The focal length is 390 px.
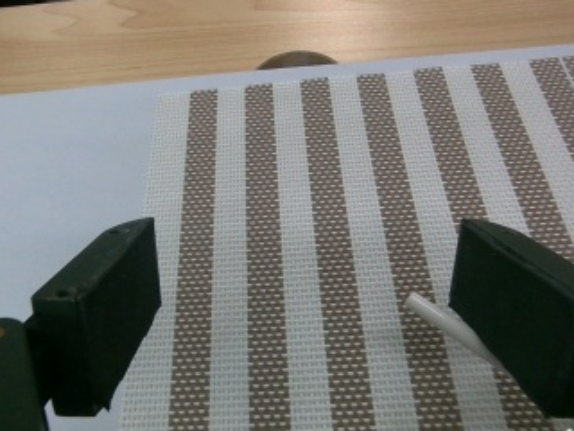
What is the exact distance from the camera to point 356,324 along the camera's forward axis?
0.116m

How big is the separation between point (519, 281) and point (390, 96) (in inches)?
3.91

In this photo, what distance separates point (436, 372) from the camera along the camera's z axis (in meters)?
0.110

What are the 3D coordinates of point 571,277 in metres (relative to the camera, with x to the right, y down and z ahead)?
(0.048, 0.011, 0.068)

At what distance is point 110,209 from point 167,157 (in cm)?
2.8

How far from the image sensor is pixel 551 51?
15.9cm

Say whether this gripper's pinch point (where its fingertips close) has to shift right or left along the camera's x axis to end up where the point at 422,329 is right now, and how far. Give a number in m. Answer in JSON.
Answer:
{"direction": "right", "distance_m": 0.035}

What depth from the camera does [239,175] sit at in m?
0.141

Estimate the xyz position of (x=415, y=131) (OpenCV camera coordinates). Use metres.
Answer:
(0.047, -0.031, 0.145)

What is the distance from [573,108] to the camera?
146 millimetres

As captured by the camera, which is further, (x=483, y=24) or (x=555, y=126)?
(x=483, y=24)

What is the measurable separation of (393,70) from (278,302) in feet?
0.341

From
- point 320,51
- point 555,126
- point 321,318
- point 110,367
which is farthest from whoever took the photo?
point 320,51

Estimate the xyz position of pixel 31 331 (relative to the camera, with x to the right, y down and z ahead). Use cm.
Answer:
(-4.3, 1.9, 6.3)

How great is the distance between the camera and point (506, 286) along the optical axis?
0.076 m

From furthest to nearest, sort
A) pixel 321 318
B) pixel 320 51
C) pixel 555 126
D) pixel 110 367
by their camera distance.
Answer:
pixel 320 51, pixel 555 126, pixel 321 318, pixel 110 367

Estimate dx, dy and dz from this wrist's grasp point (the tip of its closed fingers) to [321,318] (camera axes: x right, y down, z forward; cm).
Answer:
(0.6, 2.3, 0.5)

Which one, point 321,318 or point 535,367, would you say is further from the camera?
point 321,318

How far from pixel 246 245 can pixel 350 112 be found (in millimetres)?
66

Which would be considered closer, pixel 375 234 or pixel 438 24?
pixel 375 234

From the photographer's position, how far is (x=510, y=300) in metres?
0.076

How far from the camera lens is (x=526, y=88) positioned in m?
0.151

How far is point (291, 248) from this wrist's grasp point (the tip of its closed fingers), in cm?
1.6

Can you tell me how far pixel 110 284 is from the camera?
7.1 centimetres

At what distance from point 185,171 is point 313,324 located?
0.235 ft

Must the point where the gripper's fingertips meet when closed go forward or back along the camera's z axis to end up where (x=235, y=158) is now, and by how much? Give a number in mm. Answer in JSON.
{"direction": "forward", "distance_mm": 32}

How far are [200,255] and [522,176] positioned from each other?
0.113 m
